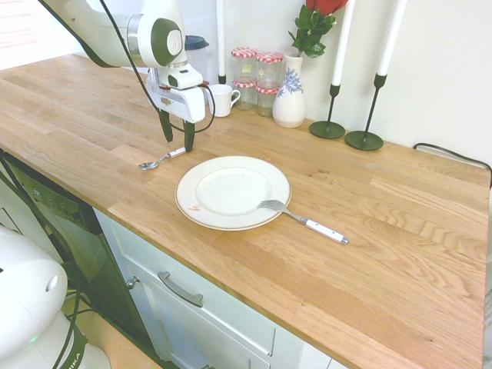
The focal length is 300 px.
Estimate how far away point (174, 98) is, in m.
0.71
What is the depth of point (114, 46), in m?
0.56
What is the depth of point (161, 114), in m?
0.79
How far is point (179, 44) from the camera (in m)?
0.61
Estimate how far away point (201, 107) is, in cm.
69.0
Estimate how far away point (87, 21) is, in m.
0.52
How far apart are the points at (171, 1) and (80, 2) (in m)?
0.18
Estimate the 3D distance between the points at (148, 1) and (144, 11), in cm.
3.7
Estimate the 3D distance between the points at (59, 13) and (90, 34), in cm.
7.1
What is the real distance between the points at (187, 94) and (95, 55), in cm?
18.7
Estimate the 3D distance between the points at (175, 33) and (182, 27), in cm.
7.3
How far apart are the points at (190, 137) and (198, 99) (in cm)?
11.3
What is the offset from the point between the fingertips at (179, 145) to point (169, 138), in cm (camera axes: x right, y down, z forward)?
-3.1, -2.1, 1.5
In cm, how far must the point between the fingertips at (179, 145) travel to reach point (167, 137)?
4.2
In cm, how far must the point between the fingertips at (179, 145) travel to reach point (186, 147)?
5.2
